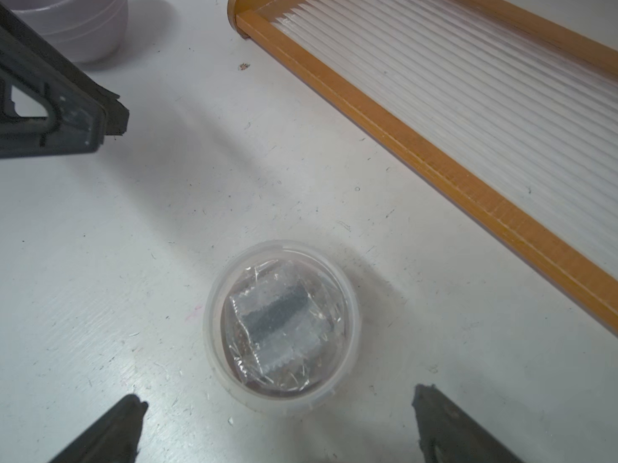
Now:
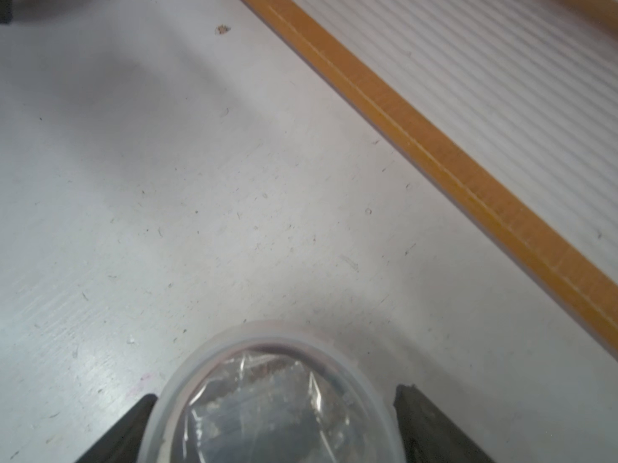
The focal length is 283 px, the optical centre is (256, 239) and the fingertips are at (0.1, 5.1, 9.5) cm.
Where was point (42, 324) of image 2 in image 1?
[124, 275]
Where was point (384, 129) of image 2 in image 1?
[365, 127]
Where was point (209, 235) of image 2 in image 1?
[239, 211]
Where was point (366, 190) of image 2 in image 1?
[355, 174]
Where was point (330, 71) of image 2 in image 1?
[324, 90]
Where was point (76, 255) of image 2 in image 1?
[144, 229]
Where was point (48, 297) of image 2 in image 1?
[127, 258]
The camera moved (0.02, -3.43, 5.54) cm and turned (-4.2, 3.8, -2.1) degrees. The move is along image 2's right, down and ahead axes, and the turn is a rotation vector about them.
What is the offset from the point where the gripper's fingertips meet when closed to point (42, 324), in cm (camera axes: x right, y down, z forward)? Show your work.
In image 1: (124, 275)
Lens distortion: small
Corrected for the turn = (124, 275) rotated by (4.2, -3.8, 2.1) degrees = (100, 250)
Disparity in y = 250 - 324 = -74 px
Pixels from centre = 250 - 239 = 11 px
Depth = (focal length * move down - pixels from centre * move ahead) / disparity = (283 * (-3.43) - 11 * 5.54) / (-74) = (-970.69 - 60.94) / (-74) = -1031.63 / (-74) = 13.9 cm
Right of the camera ~ -10.6 cm
Down from the camera ~ 3.9 cm
Offset = (right, down, depth) - fingertips = (-10.6, 3.9, 13.9) - (0.1, 5.1, 9.5) = (-10.7, -1.2, 4.4) cm
Is that point where the fingertips would close? no
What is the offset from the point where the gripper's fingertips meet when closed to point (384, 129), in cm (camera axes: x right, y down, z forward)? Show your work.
In image 1: (365, 127)
Lens distortion: small
Corrected for the turn = (365, 127) rotated by (4.2, -3.8, 2.1) degrees = (351, 109)
Disparity in x = 351 - 384 = -33 px
Pixels from centre = 351 - 256 = 95 px
Depth = (focal length * move right - pixels from centre * move ahead) / disparity = (283 * 0.02 - 95 * 5.54) / (-33) = (5.66 - 526.3) / (-33) = -520.64 / (-33) = 15.8 cm
Right of the camera ~ 7.1 cm
Down from the camera ~ -5.8 cm
Offset = (right, down, depth) - fingertips = (7.1, -5.8, 15.8) - (0.1, 5.1, 9.5) = (7.0, -10.9, 6.3) cm
Is that point where the fingertips would close? no
